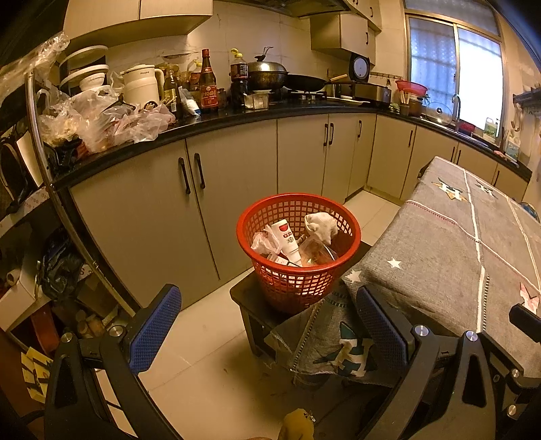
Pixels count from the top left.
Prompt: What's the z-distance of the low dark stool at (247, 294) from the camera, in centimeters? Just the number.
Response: 44.3

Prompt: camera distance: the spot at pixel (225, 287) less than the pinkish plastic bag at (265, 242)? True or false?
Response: False

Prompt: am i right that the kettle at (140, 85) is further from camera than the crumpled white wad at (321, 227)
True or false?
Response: True

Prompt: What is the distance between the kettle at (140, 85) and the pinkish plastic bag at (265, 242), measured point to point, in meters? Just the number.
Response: 0.754

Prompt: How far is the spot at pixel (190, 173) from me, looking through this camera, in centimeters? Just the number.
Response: 63.6

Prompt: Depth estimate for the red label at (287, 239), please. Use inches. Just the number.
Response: 14.3

